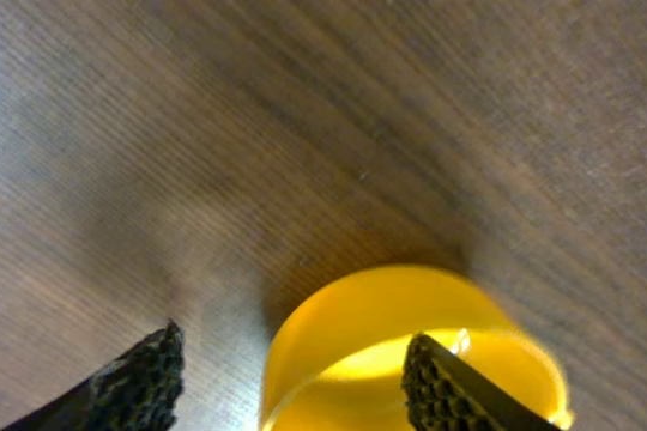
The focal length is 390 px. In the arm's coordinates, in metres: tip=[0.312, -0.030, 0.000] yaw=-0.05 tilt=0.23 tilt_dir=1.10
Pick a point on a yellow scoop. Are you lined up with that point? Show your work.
Yellow scoop: at (332, 390)
Where the gripper would land: (296, 353)
Error right in the image ≈ 0.012 m
Error up in the image ≈ -0.019 m
Image right, in the arm's axes = (cos(yaw), sin(yaw)) = (cos(-0.05), sin(-0.05)) = (0.999, -0.050)
Image up, in the arm's axes = (-sin(yaw), cos(yaw)) = (0.050, 0.999)
Move = error right × image right + error up × image up = 0.012 × (0.999, -0.050) + (-0.019) × (0.050, 0.999) = (0.011, -0.020) m
Target = tip + move = (0.312, -0.030) + (0.011, -0.020) = (0.323, -0.050) m
Distance to move = √(0.011² + (-0.020)²) = 0.023 m
Lined up (within 0.02 m)? 0.023 ≥ 0.02, so no
